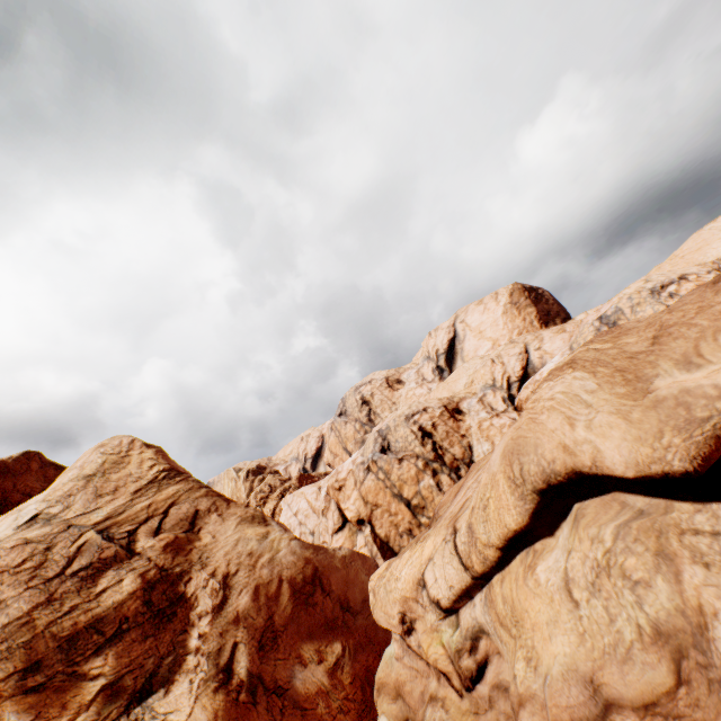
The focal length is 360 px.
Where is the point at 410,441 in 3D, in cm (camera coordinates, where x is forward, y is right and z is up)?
(4403, 612, -984)

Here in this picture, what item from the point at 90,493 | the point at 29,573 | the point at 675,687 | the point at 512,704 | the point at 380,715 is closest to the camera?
the point at 675,687

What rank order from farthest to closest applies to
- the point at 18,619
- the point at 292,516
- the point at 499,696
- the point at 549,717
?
the point at 292,516
the point at 18,619
the point at 499,696
the point at 549,717

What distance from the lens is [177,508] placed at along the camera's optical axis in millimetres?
25297

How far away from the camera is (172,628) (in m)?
18.9

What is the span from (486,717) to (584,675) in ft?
16.9

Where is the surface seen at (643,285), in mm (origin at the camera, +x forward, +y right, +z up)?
(38125, 29964, 7923)

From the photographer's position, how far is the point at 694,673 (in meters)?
6.37

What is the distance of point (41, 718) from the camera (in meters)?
15.5

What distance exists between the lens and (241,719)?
1648 cm

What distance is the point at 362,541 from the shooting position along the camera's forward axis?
43.7 meters

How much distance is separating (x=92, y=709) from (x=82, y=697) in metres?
0.70

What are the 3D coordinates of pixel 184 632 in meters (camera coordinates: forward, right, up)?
(18.84, -9.22, -14.22)

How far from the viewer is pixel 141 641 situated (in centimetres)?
1803

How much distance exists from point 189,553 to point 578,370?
2383cm

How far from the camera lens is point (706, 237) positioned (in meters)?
44.8

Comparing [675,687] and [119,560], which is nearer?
[675,687]

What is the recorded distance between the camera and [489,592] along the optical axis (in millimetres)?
11070

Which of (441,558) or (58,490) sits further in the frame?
(58,490)

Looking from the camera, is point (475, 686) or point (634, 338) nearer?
point (634, 338)

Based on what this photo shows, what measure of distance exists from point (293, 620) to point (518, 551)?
15569mm

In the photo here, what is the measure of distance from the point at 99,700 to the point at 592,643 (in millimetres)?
20904

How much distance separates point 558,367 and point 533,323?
67.6 metres
